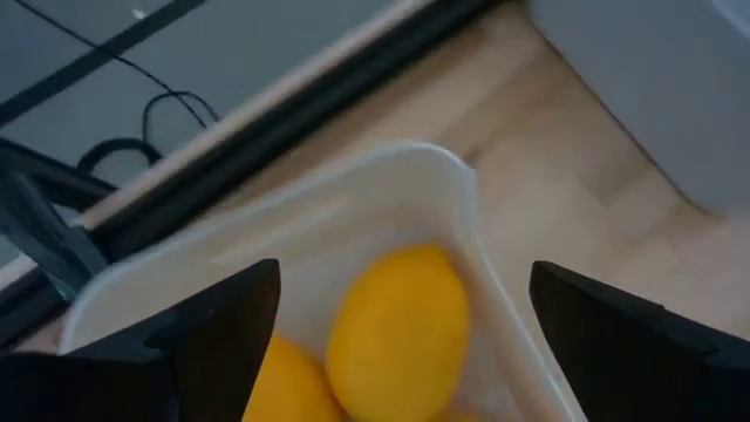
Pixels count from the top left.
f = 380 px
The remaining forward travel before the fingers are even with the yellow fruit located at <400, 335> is 2.2 centimetres.
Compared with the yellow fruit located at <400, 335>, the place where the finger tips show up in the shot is higher.
